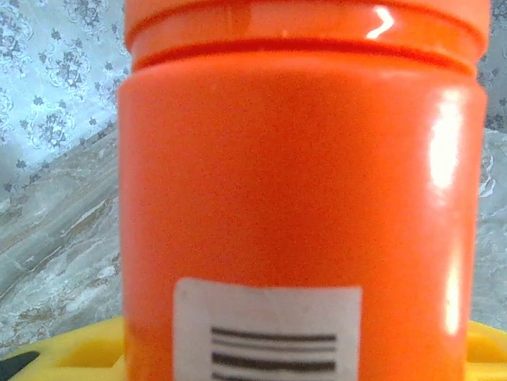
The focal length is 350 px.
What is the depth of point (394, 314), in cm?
4.6
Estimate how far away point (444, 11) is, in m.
0.047
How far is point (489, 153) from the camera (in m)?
0.512
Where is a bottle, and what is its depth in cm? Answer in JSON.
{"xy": [297, 178], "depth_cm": 4.3}
